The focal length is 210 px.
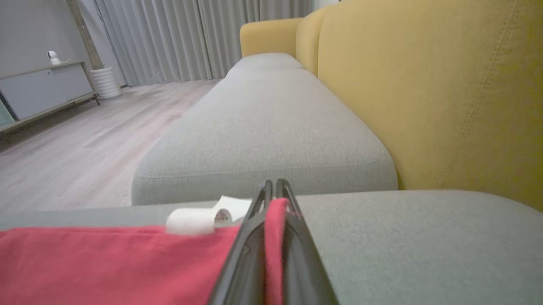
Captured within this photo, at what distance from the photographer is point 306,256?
0.202ft

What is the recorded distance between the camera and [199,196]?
1.286ft

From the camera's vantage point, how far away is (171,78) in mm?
3241

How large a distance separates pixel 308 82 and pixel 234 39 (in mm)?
2678

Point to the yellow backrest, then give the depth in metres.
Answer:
[424,84], 0.351 metres

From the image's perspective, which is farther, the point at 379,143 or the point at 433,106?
the point at 379,143

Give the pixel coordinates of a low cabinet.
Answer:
(42,89)

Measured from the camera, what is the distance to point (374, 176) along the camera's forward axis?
0.391 m

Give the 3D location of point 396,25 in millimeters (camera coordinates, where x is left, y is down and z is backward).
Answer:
(-257, -298, -420)

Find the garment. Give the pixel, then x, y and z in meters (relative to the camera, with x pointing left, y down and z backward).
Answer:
(106, 262), at (0.142, 0.080, -0.174)

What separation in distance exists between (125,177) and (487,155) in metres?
1.275

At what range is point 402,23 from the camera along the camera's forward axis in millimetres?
401

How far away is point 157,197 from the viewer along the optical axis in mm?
396

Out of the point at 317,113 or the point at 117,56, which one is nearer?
the point at 317,113

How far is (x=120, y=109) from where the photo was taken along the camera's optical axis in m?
2.131

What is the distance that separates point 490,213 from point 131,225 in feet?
1.379

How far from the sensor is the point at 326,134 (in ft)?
1.463

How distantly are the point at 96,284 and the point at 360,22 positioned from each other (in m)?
0.784

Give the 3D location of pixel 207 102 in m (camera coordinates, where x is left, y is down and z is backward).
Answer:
(0.221, -0.230, -0.711)

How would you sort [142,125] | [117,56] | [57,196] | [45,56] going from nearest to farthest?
[57,196] → [142,125] → [45,56] → [117,56]
